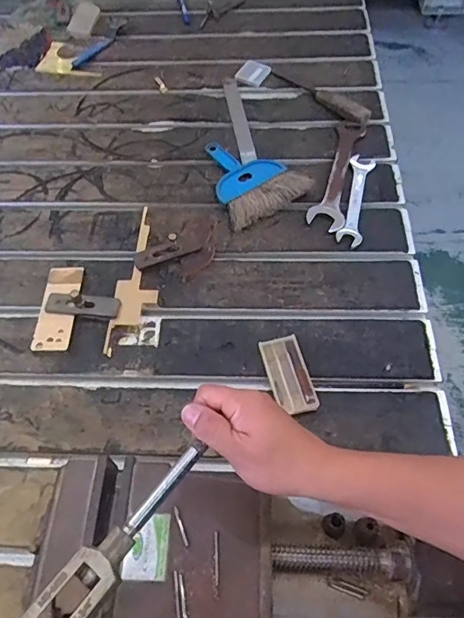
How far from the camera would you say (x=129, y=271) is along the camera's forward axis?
2.237 feet

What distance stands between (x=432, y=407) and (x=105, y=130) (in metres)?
0.697

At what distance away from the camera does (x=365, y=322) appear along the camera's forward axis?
62.6cm

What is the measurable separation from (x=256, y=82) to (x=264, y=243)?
1.251 ft

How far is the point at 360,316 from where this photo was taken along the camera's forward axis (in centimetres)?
63.6

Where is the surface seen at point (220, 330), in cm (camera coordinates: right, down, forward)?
(-1.5, 2.8, 62.4)

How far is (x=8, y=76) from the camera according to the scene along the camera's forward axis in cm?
93.3

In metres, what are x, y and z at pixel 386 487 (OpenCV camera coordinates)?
(0.106, 0.123, 0.329)

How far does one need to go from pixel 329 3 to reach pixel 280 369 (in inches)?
34.75

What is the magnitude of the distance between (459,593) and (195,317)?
1.350ft

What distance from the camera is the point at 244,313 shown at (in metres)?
0.645

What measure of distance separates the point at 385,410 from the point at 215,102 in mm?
629

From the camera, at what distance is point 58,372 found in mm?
606

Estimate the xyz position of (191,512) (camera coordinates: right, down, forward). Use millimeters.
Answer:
(-35, 175, 411)

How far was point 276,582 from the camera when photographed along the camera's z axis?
1.369ft

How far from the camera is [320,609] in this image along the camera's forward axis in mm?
407

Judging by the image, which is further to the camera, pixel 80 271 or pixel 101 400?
pixel 80 271

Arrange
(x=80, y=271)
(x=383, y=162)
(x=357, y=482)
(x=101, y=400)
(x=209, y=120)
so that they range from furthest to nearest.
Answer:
(x=209, y=120), (x=383, y=162), (x=80, y=271), (x=101, y=400), (x=357, y=482)

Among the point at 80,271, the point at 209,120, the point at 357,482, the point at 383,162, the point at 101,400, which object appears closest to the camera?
the point at 357,482

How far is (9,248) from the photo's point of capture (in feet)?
2.347

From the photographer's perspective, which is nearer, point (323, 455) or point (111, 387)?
point (323, 455)

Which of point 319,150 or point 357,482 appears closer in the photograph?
point 357,482

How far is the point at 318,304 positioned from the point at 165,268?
0.222 m
